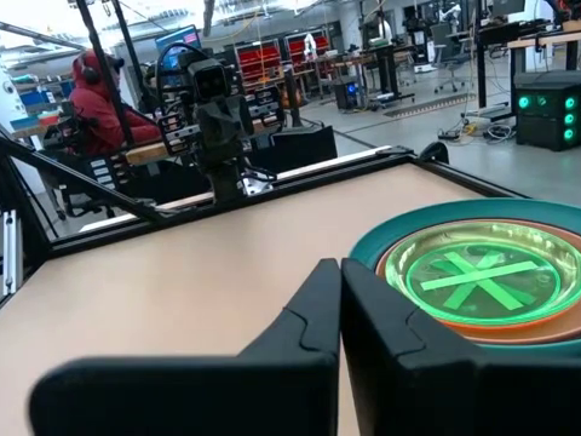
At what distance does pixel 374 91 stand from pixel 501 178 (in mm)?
2867

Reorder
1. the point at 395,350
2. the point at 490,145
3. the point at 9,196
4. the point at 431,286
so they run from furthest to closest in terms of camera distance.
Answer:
the point at 490,145 > the point at 9,196 > the point at 431,286 > the point at 395,350

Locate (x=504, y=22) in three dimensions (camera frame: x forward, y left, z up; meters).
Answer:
(3.327, -1.851, 1.692)

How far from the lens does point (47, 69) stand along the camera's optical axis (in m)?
4.214

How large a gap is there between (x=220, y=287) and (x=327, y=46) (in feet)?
16.297

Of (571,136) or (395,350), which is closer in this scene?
(395,350)

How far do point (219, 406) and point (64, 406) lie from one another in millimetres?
14

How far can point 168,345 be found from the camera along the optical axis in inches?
15.84

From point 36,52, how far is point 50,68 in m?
0.183

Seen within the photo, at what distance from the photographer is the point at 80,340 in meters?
0.448

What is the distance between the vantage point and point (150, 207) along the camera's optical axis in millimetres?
737

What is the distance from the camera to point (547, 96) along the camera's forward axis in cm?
293.8

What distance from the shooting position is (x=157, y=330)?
432mm

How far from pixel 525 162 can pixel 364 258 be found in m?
3.034

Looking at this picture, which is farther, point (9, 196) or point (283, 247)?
point (9, 196)

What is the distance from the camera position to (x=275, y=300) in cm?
43.3

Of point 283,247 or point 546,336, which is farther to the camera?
point 283,247

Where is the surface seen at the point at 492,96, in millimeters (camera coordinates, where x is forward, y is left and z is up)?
(4080, -2134, 1287)

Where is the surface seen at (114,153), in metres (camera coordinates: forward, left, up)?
(1.917, 0.855, 0.314)

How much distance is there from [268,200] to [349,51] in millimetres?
4804

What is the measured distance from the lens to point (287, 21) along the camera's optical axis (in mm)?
4772

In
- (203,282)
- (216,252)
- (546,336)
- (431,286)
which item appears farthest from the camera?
(216,252)

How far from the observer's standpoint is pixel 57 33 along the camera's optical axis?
396.4 cm
